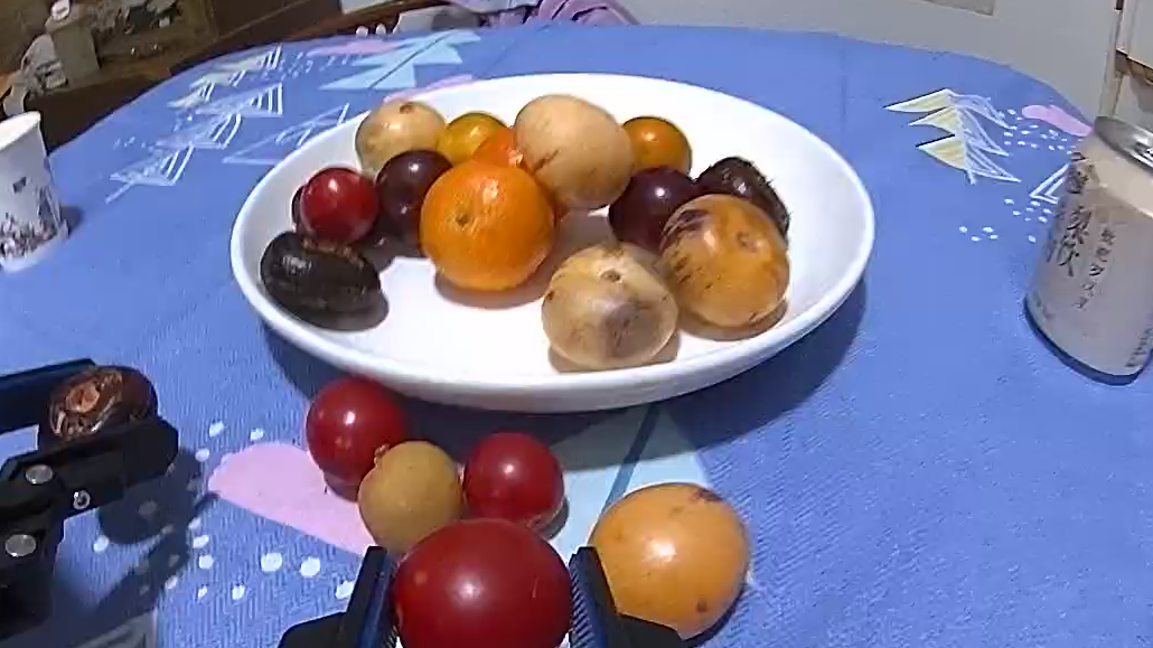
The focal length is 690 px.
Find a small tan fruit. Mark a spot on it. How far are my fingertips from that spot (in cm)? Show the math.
Where the fingertips would meet: pixel (490, 585), depth ≈ 12.9 cm
Small tan fruit: pixel (410, 495), depth ≈ 17.2 cm
Ahead = object depth - fingertip depth = 17.2 - 12.9 = 4.3 cm
Right of the fingertips ≈ -2.0 cm
Down from the fingertips ≈ -1.1 cm
Total distance = √(ahead² + right² + down²) = √(4.3² + (-2.0)² + (-1.1)²) = 4.9 cm
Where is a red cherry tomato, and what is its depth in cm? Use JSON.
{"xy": [481, 603], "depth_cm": 10.6}
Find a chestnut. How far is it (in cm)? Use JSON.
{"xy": [95, 402], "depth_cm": 17.6}
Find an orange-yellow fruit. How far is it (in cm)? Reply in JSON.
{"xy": [669, 556], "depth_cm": 14.5}
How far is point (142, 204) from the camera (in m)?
0.395
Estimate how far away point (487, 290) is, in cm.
24.5
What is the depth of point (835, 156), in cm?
25.7
